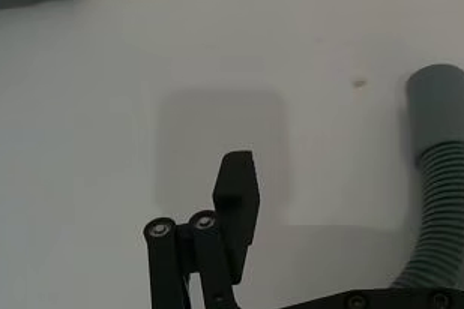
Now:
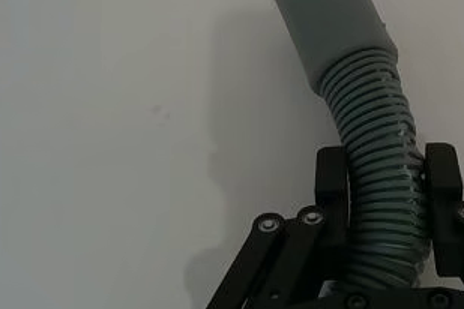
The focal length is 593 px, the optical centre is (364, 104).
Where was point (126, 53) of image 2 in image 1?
[214, 109]
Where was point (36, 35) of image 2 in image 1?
[141, 84]
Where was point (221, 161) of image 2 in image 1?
[286, 205]
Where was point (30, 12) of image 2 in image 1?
[136, 65]
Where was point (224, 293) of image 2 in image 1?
on the gripper
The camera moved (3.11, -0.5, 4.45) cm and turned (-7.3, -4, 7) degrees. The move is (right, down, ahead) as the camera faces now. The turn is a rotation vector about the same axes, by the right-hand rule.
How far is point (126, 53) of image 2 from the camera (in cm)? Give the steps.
In image 1: (214, 109)
Lens distortion: small
Corrected for the turn = (214, 109) rotated by (7.3, 4, -7) degrees = (254, 49)
Shift in x = 254 − 126 = 128 px
Pixels from centre = 254 − 364 = -110 px
Depth = (focal length × move right − pixels from centre × move ahead) / shift = (593 × 3.11 − (-110) × 4.45) / 128 = (1844.23 − (-489.5)) / 128 = 2333.73 / 128 = 18.2 cm
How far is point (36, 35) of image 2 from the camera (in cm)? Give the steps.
In image 1: (141, 84)
Lens distortion: small
Corrected for the turn = (141, 84) rotated by (7.3, 4, -7) degrees = (180, 34)
Shift in x = 180 − 36 = 144 px
Pixels from centre = 180 − 364 = -184 px
Depth = (focal length × move right − pixels from centre × move ahead) / shift = (593 × 3.11 − (-184) × 4.45) / 144 = (1844.23 − (-818.8)) / 144 = 2663.03 / 144 = 18.5 cm
